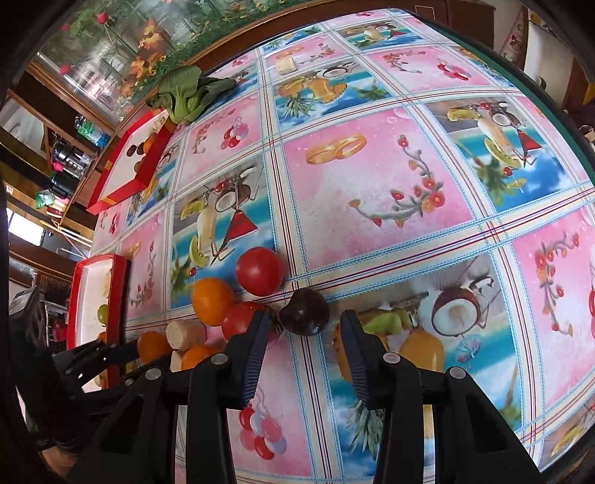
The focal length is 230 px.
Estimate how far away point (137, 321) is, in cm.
21.1
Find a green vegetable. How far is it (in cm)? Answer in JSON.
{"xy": [185, 93], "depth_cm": 25.9}
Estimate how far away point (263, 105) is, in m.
0.243
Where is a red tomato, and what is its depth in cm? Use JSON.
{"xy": [259, 271], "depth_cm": 14.0}
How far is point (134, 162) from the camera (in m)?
0.349
